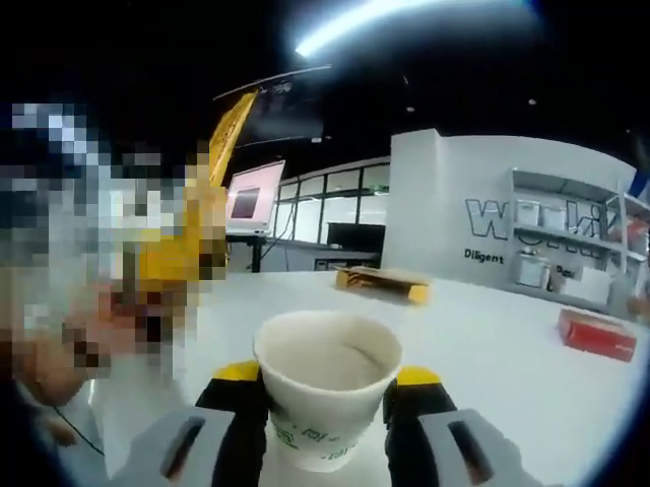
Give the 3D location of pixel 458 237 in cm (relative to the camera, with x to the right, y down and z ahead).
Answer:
(162.1, -32.5, 228.7)

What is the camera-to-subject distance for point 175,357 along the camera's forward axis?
162 mm

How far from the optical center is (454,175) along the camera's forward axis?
2.26 metres

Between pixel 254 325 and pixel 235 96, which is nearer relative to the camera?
pixel 254 325

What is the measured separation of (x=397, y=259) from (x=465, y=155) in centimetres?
173.3

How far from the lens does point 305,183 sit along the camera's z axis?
5183 mm

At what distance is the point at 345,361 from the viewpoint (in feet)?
0.34

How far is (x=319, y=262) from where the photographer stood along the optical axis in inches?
93.35

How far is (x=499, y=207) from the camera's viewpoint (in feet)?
6.15

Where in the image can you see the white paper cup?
(325, 391)

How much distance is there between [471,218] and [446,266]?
2.271ft

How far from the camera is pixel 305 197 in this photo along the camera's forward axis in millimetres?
5160

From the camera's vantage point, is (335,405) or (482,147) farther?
(482,147)

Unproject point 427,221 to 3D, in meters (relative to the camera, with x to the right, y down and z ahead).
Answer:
(1.254, -0.535, 2.459)

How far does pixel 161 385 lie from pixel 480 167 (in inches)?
121.26

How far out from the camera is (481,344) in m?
0.25

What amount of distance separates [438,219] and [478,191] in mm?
684

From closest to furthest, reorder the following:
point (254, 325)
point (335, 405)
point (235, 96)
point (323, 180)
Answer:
point (335, 405) → point (254, 325) → point (235, 96) → point (323, 180)
